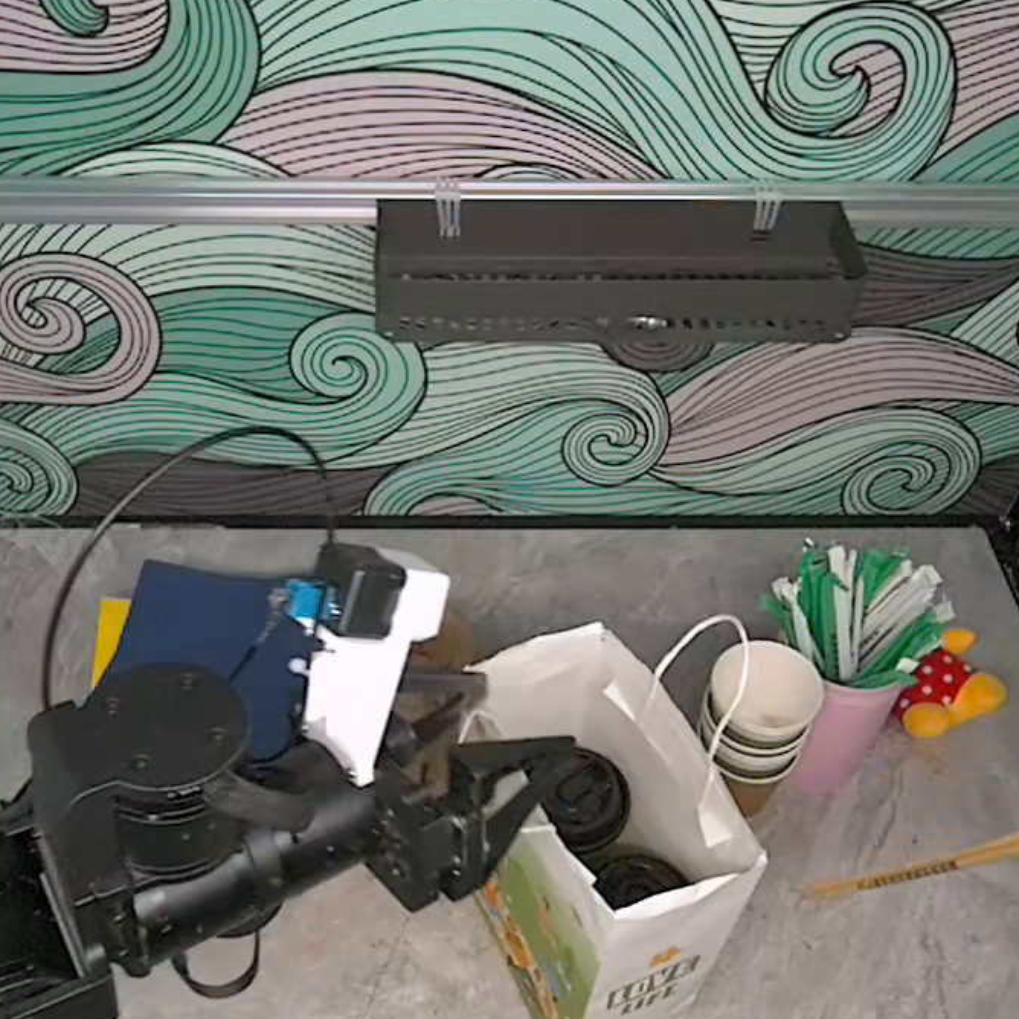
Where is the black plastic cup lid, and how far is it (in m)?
(650, 874), 0.825 m
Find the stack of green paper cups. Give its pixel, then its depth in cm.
(760, 732), 87.2 cm
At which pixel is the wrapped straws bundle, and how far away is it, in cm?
(865, 620), 94.6 cm
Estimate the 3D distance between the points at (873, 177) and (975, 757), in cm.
53.8
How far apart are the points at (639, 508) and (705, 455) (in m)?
0.095
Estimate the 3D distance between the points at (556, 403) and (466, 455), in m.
0.112
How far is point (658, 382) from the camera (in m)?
1.151
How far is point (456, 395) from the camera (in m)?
1.142
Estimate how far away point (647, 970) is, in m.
0.755
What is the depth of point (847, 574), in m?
0.926
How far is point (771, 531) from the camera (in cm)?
124.8
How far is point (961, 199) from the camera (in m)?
0.976
